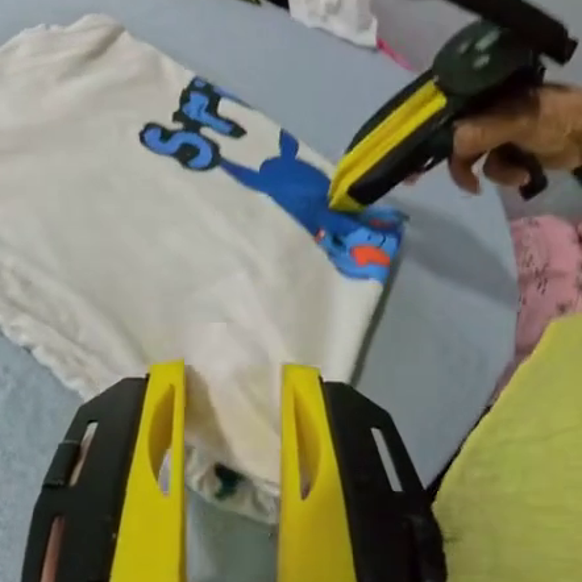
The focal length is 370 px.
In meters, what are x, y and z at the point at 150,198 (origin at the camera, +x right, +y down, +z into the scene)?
(-0.101, -0.072, 0.263)

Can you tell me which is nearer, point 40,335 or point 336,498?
point 336,498

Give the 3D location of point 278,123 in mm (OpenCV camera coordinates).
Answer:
(-9, -190, 407)

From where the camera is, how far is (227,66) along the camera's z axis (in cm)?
43.1

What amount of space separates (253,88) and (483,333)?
390 millimetres

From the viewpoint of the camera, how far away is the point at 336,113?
484mm

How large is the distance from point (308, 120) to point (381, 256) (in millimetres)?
217

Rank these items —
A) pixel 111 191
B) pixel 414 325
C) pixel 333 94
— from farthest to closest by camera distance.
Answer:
pixel 333 94 → pixel 414 325 → pixel 111 191

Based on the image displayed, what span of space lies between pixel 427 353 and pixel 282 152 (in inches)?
9.29

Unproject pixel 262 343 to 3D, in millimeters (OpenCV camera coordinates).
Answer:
(-18, 33, 239)

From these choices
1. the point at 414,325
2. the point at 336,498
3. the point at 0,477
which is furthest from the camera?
the point at 414,325

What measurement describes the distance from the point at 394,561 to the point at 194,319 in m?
0.190

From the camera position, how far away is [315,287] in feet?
0.946

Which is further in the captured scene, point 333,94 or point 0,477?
point 333,94

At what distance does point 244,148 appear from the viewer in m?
0.345

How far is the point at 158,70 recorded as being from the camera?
0.353 metres

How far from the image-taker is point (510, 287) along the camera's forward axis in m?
0.504

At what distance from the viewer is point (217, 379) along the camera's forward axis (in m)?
0.205

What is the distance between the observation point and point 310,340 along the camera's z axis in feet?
0.845

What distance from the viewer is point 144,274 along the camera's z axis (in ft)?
0.744

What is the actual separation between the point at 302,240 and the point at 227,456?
190 millimetres

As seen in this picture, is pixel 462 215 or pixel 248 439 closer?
pixel 248 439

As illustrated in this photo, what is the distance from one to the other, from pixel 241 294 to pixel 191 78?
26.5cm
